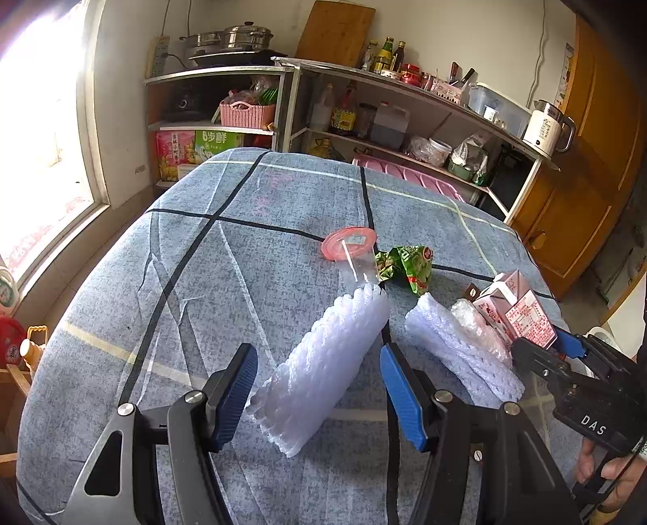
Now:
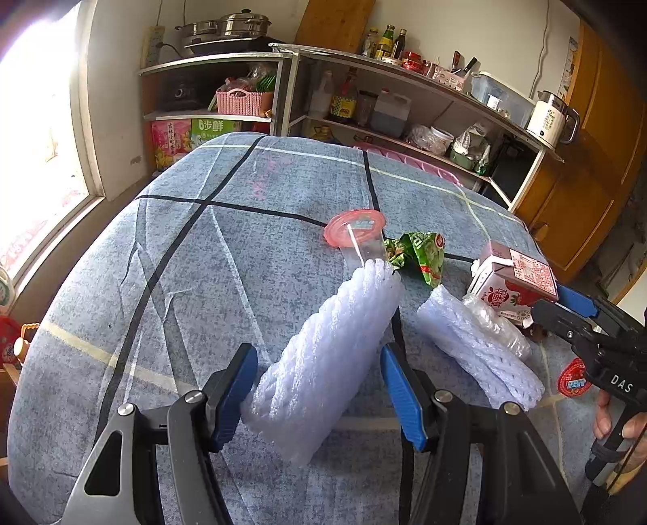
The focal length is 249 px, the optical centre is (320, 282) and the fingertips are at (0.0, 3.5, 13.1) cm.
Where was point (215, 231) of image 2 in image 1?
[224, 244]
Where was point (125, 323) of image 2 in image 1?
[143, 325]
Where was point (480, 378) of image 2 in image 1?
[462, 376]
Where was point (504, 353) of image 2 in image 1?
[484, 353]
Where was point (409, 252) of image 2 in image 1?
[397, 264]
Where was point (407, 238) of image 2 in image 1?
[395, 251]
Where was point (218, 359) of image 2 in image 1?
[228, 356]
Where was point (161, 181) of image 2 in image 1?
[171, 196]
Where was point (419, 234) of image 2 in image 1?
[407, 247]
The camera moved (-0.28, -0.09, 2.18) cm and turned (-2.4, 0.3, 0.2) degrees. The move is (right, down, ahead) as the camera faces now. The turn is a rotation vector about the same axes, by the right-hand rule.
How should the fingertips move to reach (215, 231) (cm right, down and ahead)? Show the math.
In image 1: (224, 244)
Lens distortion: small
With the camera's turn undone = (224, 244) rotated by (2.4, -0.3, -0.2) degrees = (222, 234)
Parallax in x = 222 - 215 = 7 px, too small to triangulate
Depth ≈ 17.9 cm
Right of the camera ≈ -8.2 cm
Down from the camera ≈ -4.0 cm
From the fingertips = (right, down, depth) - fingertips = (-8.2, -4.0, 17.9) - (0.0, 3.5, 13.1) = (-8.2, -7.5, 4.8) cm
Would closing now pinch that exact spot? no
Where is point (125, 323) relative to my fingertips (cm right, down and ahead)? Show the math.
In image 1: (143, 325)
Lens distortion: too large to triangulate
Depth ≈ 11.6 cm
Right of the camera ≈ -11.9 cm
Down from the camera ≈ 2.5 cm
From the fingertips = (right, down, depth) - fingertips = (-11.9, 2.5, 11.6) - (0.0, 3.5, 13.1) = (-11.9, -1.0, -1.5) cm
Would closing now pinch that exact spot? no
